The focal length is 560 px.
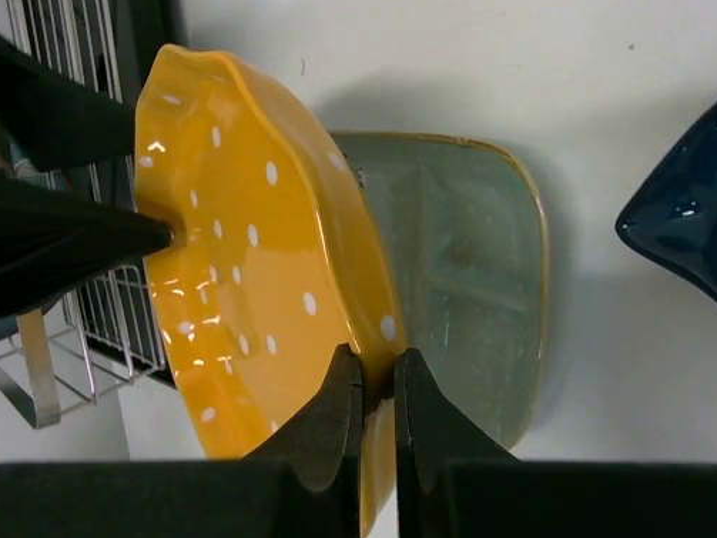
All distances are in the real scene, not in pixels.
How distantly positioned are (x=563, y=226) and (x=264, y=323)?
12.4cm

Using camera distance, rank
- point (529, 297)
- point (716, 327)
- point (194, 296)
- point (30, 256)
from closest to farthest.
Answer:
point (716, 327), point (529, 297), point (30, 256), point (194, 296)

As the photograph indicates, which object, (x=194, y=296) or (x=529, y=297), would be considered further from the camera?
(x=194, y=296)

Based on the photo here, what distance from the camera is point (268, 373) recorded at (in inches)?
9.03

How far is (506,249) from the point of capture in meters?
0.22

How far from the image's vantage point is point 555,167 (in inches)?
8.43

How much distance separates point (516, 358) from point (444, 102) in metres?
0.12

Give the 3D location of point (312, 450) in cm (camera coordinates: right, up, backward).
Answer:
(-0.6, -2.6, -8.1)

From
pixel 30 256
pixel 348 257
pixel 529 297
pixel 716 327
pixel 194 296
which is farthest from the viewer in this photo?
pixel 194 296

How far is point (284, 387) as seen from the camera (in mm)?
219

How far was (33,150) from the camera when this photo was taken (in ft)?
1.03

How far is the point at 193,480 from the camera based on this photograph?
0.03m

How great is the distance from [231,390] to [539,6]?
0.680 feet

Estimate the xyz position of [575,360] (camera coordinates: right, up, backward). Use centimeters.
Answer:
(8.7, -3.7, -22.1)

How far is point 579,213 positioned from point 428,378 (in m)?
0.12

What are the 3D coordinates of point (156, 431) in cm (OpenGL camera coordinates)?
(-22.6, -18.2, -63.6)

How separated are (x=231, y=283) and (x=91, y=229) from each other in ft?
0.21

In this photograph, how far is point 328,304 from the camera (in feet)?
0.59

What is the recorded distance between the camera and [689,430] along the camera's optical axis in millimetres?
190

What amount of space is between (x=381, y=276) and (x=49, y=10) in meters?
0.55

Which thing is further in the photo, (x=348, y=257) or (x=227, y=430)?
(x=227, y=430)

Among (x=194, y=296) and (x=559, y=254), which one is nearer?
(x=559, y=254)

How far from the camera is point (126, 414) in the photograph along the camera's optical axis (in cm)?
71.2
